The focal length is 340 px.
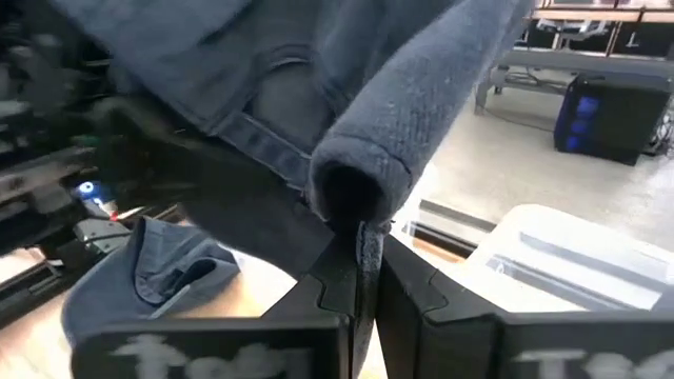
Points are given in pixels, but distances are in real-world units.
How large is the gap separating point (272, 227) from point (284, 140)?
40mm

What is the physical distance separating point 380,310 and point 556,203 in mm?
2233

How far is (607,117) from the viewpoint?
2.12 m

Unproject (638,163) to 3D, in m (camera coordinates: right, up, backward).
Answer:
(1.966, 0.158, -2.202)

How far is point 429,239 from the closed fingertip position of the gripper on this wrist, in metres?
0.45

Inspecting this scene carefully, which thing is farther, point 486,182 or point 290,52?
point 486,182

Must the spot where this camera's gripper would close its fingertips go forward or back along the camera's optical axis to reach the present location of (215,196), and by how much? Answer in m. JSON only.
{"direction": "forward", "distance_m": 0.048}

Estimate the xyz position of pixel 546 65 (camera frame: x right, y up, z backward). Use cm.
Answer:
(160.1, 93.1, -258.9)

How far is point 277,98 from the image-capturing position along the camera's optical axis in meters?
0.15

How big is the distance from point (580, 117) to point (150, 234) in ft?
8.43

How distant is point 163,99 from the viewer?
14.2 centimetres

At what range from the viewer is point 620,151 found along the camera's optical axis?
2161 mm

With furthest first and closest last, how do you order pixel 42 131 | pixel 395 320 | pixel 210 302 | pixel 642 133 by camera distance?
pixel 642 133, pixel 210 302, pixel 42 131, pixel 395 320

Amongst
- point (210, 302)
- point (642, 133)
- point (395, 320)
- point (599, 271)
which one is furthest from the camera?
point (642, 133)

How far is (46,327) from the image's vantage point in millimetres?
458

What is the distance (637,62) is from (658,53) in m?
0.10

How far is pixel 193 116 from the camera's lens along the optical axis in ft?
0.47

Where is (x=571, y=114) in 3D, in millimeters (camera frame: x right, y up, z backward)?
(1545, 484, -2229)

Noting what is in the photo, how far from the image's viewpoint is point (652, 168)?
2140 mm

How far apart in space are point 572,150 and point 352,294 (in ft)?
9.14

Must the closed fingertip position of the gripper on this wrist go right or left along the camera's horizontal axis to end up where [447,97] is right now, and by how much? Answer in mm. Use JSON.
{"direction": "right", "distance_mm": 20}

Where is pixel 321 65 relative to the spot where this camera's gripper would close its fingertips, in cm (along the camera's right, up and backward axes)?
(-1.6, 7.0, -3.6)

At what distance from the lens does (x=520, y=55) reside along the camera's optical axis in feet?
9.00

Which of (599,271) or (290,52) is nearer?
(290,52)

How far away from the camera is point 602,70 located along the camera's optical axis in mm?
2191

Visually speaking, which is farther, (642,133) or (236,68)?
(642,133)
